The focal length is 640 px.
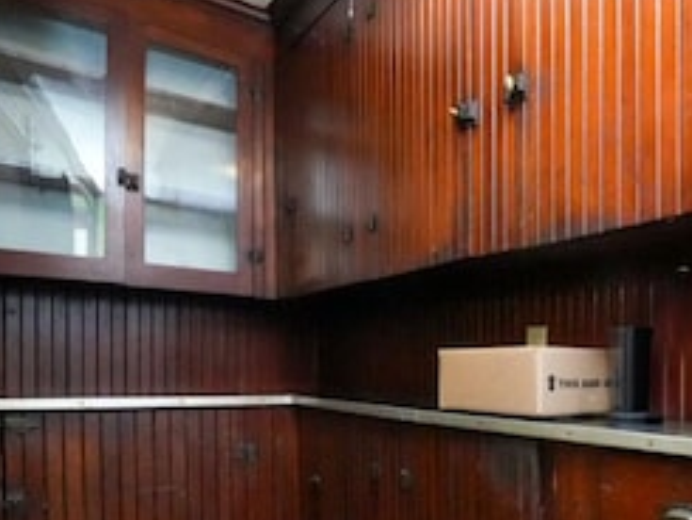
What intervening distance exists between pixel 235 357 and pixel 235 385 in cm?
12

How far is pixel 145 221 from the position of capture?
2656 mm

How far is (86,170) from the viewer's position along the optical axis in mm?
2672

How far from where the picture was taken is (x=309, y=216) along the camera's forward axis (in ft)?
8.46

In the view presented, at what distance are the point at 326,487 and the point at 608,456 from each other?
1494 mm

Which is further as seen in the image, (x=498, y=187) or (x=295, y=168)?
(x=295, y=168)

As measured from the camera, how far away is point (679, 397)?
4.23ft

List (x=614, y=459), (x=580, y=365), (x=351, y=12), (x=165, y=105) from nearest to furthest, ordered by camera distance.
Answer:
(x=614, y=459) → (x=580, y=365) → (x=351, y=12) → (x=165, y=105)

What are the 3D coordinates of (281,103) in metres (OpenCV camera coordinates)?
(-0.18, -0.58, 2.91)

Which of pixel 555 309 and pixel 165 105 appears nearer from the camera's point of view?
pixel 555 309

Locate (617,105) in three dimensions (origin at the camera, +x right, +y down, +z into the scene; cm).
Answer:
(54, -31, 125)

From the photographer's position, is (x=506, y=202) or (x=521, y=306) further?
(x=521, y=306)

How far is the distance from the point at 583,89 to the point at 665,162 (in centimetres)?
29

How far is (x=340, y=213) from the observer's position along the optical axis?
2346 mm

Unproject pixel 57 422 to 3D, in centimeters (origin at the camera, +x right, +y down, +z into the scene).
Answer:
(-89, 58, 252)

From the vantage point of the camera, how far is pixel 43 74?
8.86ft

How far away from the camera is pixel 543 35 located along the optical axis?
4.85 feet

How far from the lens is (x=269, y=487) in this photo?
2712 millimetres

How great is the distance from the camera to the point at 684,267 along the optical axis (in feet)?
4.39

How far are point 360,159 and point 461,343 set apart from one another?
2.20 ft

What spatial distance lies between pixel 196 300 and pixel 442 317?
1043mm

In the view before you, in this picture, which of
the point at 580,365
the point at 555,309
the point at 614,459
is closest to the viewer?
the point at 614,459

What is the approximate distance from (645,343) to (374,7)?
1.41 m
